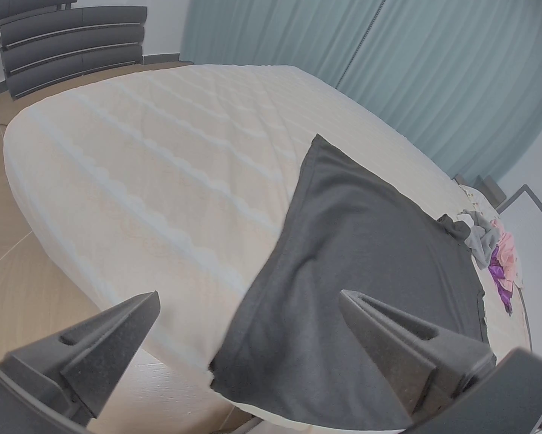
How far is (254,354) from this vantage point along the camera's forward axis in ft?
0.450

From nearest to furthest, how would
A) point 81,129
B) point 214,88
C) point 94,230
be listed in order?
point 94,230 < point 81,129 < point 214,88

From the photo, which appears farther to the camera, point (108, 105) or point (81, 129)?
point (108, 105)

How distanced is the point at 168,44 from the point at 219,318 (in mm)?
2487

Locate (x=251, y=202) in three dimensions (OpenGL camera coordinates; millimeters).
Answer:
(-22, 17, -229)

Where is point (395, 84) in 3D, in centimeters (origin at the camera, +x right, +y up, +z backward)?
(97.4, 96.4, -115.6)

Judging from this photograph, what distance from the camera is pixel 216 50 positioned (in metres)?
1.488

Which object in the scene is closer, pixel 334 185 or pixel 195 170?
pixel 195 170

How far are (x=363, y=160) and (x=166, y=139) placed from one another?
1.454 ft

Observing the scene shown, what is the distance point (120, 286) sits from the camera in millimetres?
130

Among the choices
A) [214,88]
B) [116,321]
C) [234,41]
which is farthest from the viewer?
[234,41]

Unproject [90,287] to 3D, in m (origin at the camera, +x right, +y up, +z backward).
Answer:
(-0.159, -0.068, -0.128)

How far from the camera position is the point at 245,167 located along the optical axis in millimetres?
260

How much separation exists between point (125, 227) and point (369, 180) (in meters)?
0.418

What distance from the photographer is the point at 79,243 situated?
0.128 m

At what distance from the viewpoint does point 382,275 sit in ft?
0.802

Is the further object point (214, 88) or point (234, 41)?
point (234, 41)

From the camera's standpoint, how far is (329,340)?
165 millimetres

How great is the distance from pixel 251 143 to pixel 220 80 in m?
0.300

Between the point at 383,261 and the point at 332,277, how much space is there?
0.358 feet

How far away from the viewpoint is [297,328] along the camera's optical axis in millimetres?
161

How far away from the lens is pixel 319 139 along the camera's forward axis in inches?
15.54

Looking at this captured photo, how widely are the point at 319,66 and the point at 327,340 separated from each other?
1.749m
